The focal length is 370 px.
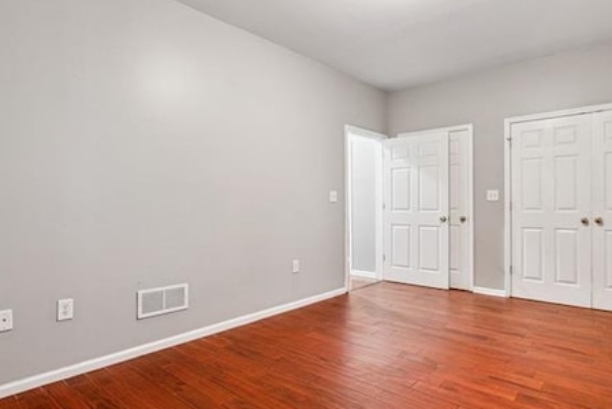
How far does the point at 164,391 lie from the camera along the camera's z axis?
7.32 ft

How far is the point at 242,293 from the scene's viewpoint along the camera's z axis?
3462mm

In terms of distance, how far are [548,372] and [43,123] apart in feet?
11.7

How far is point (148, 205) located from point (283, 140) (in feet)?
5.12

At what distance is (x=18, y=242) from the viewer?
89.3 inches

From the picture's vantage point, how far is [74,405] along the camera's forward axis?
6.85ft

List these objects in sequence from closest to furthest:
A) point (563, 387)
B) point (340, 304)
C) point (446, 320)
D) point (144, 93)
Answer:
point (563, 387) → point (144, 93) → point (446, 320) → point (340, 304)

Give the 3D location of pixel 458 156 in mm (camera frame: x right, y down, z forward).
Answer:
(1953, -610, 4672)

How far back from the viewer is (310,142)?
4.17 metres

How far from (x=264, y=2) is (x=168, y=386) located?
9.42 feet

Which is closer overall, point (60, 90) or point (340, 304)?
point (60, 90)

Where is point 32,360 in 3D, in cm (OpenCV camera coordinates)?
(-165, 94, 230)

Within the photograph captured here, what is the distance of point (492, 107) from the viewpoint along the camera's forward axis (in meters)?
4.38

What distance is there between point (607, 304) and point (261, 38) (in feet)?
14.3

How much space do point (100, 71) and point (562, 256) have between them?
4.61m

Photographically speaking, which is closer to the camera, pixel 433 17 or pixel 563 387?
pixel 563 387

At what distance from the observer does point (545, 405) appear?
1.97m

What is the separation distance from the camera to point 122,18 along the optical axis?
2.71 m

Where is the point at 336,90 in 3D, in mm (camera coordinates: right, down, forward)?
(385, -1383, 4524)

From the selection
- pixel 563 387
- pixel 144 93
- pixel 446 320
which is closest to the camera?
pixel 563 387

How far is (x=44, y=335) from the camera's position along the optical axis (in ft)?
7.72

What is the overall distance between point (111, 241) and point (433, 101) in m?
4.14

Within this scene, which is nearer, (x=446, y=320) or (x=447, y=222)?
(x=446, y=320)
